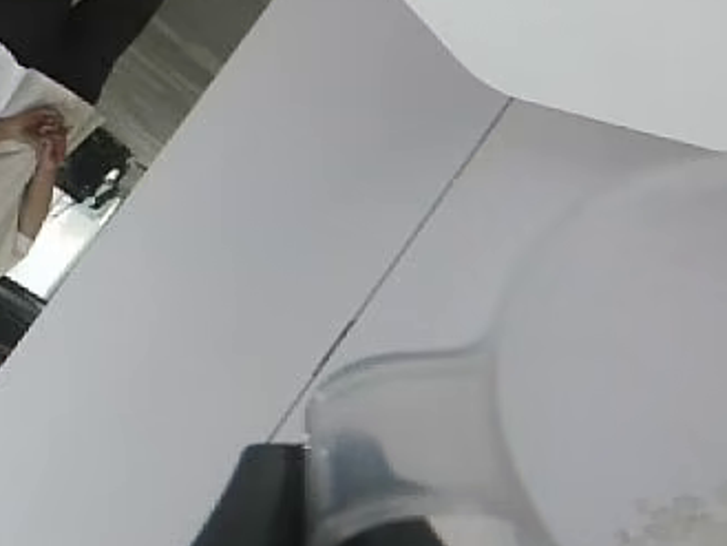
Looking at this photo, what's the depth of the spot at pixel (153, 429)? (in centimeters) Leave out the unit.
74.6
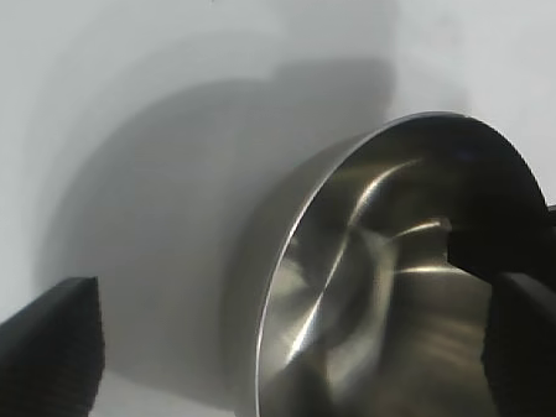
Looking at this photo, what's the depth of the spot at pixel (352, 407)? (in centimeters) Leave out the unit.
37.5
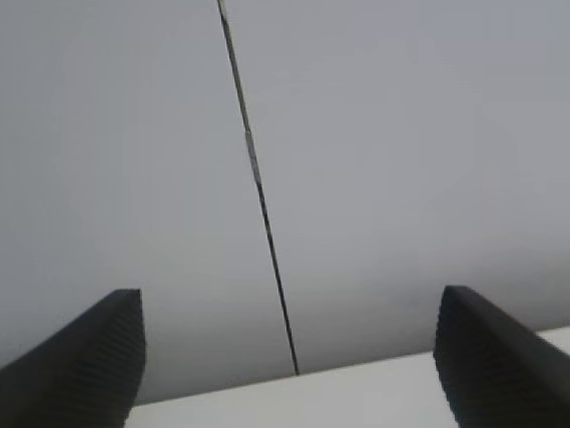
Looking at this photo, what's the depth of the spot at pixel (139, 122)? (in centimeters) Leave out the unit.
39.7
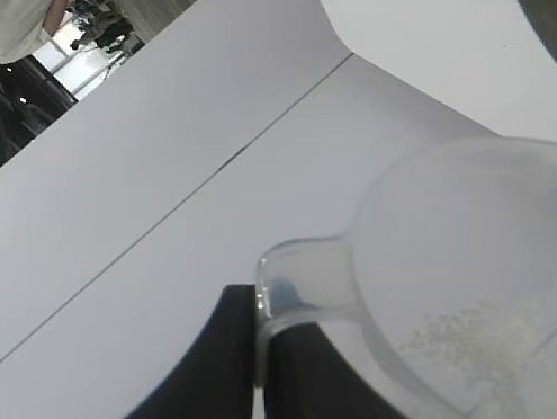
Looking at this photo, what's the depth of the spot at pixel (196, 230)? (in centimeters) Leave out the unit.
63.9
